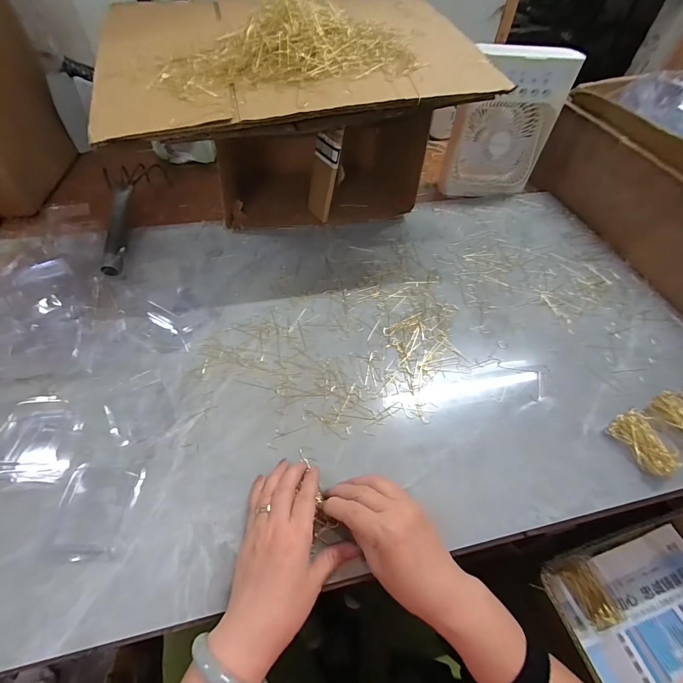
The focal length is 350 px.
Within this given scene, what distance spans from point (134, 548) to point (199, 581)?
2.89 inches

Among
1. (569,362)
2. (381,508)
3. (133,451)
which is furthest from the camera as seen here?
(569,362)

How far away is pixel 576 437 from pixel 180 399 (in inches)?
19.15

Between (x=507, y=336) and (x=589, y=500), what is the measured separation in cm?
23.2

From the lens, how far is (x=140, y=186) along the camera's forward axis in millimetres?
734

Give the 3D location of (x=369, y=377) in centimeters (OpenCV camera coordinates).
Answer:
(3.7, 4.7, 45.9)

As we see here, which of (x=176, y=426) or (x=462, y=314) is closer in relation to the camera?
(x=176, y=426)

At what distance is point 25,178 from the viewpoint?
64.3 centimetres

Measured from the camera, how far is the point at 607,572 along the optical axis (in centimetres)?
50.4

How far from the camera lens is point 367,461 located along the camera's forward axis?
15.50 inches

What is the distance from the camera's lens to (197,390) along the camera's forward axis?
1.453 ft

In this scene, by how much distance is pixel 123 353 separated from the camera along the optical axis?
18.40 inches

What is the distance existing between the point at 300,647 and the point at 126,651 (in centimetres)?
41.2

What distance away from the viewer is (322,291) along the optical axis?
56.2cm

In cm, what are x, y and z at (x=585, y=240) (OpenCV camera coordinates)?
(48.2, -20.0, 68.5)

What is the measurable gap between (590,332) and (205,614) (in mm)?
604

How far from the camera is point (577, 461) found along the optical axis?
40.3 cm

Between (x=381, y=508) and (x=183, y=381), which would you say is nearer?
(x=381, y=508)

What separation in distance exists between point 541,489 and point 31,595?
506 millimetres

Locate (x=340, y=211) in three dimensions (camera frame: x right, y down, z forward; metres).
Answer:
(-0.002, -0.257, 0.687)

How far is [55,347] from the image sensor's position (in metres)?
0.46

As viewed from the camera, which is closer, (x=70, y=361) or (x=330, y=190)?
(x=70, y=361)

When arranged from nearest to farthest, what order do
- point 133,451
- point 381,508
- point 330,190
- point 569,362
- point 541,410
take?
1. point 381,508
2. point 133,451
3. point 541,410
4. point 569,362
5. point 330,190
